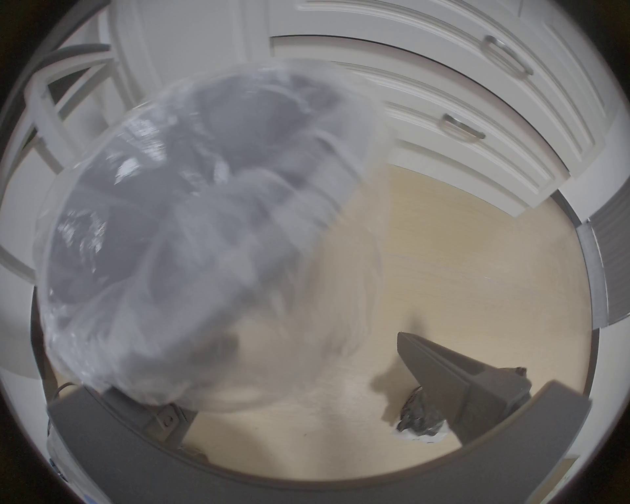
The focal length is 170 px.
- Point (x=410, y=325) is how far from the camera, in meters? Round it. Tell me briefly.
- Measured from the camera, point (x=410, y=325) is 0.25 m away.
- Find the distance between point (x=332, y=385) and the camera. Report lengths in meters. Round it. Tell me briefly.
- From where the picture was taken, point (x=332, y=385) is about 0.21 m away.
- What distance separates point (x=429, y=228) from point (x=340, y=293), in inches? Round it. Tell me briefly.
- The real-world distance between point (x=429, y=228) and point (x=340, y=293) is approximately 9 in.
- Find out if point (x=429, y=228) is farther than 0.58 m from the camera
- nope
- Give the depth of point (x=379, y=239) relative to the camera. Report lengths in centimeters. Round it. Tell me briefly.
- From the lens, point (x=379, y=239) is about 31 cm away.
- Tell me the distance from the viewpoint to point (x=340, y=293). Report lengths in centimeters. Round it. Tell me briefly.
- Along the camera's viewing axis, point (x=340, y=293) is 27 cm out.
